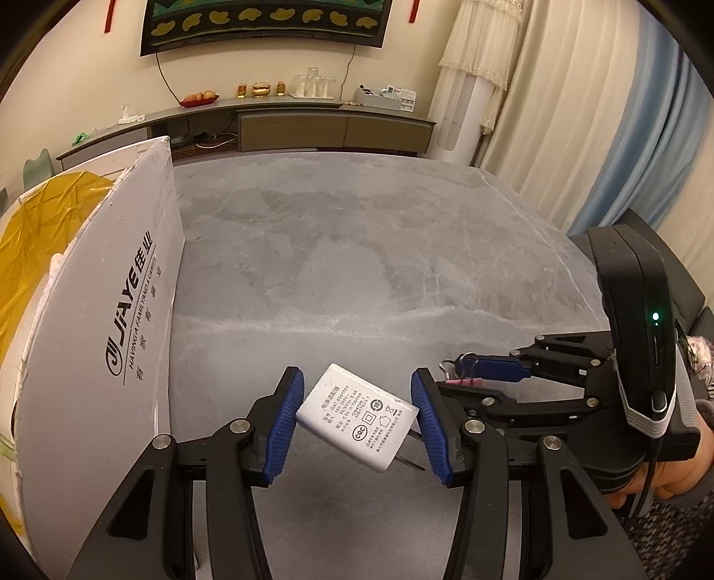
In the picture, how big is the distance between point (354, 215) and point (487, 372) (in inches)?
9.62

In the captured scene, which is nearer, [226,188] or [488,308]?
[488,308]

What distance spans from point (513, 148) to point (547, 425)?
1973 millimetres

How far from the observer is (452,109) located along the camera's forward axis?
53.72 inches

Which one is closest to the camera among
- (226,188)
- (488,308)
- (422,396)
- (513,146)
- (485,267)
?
(422,396)

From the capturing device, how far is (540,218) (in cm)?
49.9

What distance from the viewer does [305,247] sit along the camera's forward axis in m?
0.274

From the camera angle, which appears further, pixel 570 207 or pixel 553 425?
pixel 570 207

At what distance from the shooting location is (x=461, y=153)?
1.589 meters

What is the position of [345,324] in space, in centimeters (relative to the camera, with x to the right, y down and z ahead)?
(-0.9, 1.8, 21.9)

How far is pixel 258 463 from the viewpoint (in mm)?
66

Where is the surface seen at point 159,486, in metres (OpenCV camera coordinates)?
(-0.051, 0.048, 0.045)

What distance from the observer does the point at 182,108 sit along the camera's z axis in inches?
39.39

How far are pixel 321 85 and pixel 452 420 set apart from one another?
5.642ft

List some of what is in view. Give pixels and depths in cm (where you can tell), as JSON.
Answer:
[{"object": "white cardboard box", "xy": [103, 321]}, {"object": "smooth white power adapter", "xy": [357, 417], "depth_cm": 9.8}]

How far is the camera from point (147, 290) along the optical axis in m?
0.134

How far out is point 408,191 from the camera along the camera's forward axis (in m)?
0.416

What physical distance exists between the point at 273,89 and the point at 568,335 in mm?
1827
